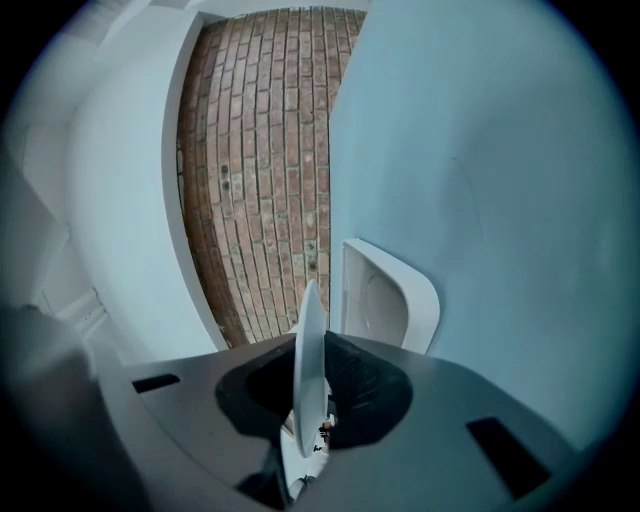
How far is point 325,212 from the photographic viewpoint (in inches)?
24.63

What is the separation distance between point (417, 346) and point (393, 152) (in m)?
0.19

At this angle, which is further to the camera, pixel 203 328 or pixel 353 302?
pixel 203 328

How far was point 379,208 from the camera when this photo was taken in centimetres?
19.2

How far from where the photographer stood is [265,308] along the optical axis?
0.78 metres

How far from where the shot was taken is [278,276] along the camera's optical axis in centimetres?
71.8

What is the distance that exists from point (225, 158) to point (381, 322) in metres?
0.77

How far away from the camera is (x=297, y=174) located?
1.849 ft

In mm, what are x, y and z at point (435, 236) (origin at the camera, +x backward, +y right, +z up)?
(-101, 91, 17)

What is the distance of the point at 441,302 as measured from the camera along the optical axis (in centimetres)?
9.5

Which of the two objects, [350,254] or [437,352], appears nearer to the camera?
[437,352]

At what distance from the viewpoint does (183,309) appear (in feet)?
1.98

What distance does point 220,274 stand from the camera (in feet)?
2.28

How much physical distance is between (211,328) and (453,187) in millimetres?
1033

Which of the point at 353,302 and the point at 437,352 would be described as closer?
the point at 437,352

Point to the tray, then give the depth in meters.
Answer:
(390, 301), 0.132 meters

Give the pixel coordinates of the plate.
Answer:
[308,320]

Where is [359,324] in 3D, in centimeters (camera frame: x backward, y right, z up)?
(-24.6, 6.9, -11.6)

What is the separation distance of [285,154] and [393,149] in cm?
54.0
